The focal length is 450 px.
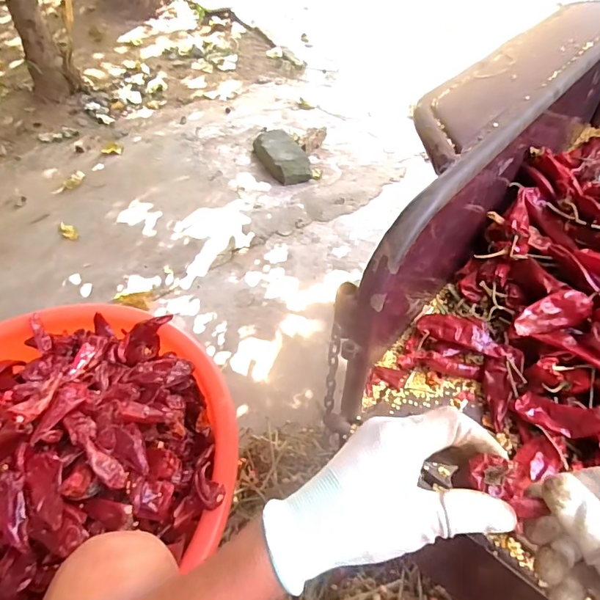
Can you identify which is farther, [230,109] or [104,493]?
[230,109]

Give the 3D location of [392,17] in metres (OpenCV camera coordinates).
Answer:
(0.469, -1.430, 2.260)

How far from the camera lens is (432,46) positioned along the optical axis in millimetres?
2000

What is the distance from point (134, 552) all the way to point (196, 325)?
722mm

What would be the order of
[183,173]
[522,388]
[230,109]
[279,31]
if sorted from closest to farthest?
[522,388]
[183,173]
[230,109]
[279,31]

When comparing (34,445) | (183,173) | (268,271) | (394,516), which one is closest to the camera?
(394,516)

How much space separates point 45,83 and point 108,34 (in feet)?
1.898

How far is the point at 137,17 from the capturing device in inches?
82.21

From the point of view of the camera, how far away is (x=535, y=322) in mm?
452

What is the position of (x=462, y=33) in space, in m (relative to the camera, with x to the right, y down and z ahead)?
(0.758, -1.243, 2.084)

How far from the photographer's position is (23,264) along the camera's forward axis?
1123 millimetres

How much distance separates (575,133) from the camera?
2.648 ft

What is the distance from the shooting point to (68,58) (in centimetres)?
153.9

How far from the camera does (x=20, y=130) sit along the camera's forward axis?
1487mm

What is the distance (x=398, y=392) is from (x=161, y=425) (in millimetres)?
357

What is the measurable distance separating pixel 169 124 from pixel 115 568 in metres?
1.470

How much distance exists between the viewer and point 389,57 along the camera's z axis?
6.353ft

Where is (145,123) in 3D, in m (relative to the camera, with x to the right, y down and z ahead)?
(-0.531, -0.607, 1.539)

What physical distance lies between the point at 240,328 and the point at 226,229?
12.30 inches

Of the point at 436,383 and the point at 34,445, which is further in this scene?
the point at 34,445

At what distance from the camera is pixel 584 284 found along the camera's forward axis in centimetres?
46.3

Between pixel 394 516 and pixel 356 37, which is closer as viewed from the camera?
pixel 394 516

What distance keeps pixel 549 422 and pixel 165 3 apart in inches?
93.94
